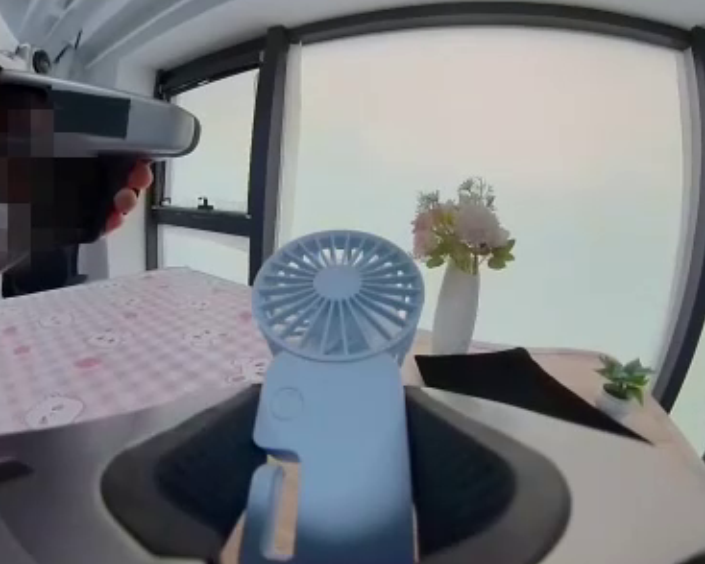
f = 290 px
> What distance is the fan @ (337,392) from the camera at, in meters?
The camera is 0.090 meters from the fan @ (337,392).
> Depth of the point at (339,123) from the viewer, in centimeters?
107.8 centimeters from the camera.
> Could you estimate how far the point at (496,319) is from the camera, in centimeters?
Depth: 101.0 centimeters.
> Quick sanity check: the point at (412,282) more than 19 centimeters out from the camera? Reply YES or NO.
NO.
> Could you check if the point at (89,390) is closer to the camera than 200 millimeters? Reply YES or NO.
NO.
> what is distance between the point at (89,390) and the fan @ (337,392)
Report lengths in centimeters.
44.6 centimeters or so.
